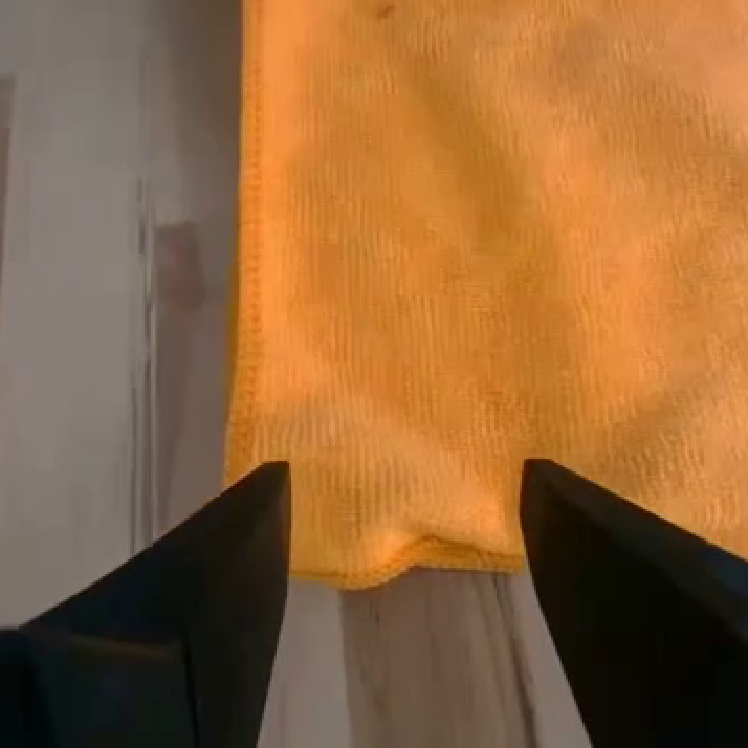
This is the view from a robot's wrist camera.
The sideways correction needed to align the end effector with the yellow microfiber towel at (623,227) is 0.06 meters to the right.
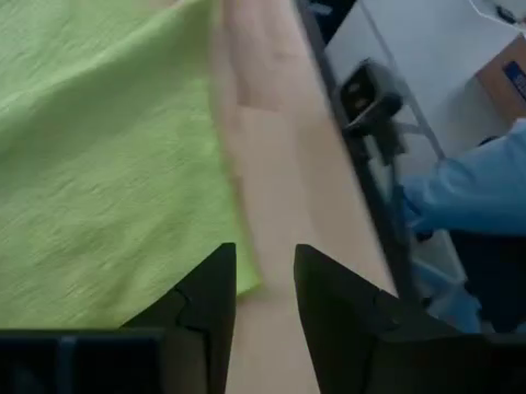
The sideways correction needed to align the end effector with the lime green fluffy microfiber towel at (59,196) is 0.11 meters to the left.
